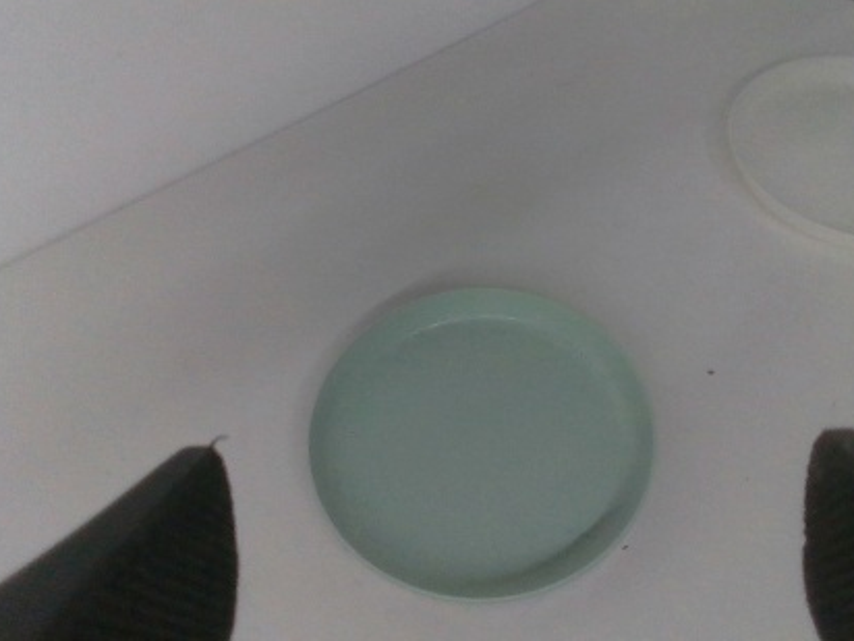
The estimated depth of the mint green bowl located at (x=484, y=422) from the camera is 21.3 inches.
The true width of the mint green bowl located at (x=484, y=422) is 7.4 inches.
